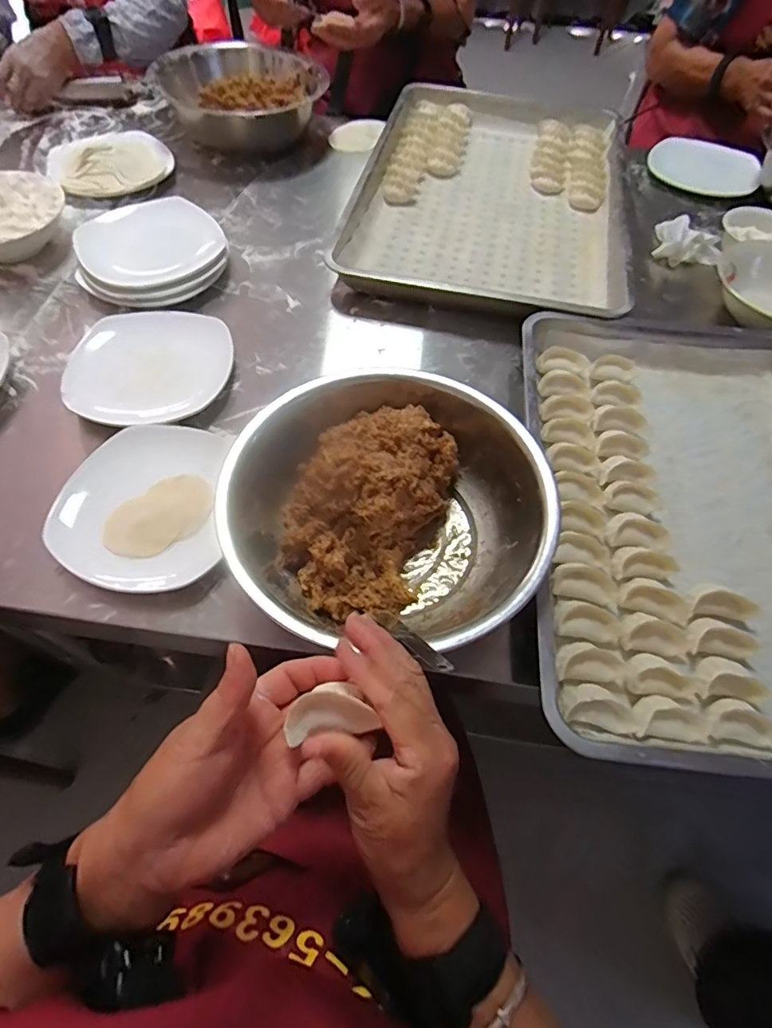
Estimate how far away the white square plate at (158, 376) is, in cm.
59.4
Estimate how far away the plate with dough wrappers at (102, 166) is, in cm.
79.8
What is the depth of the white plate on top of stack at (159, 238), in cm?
67.2
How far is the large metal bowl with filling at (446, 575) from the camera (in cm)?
46.6
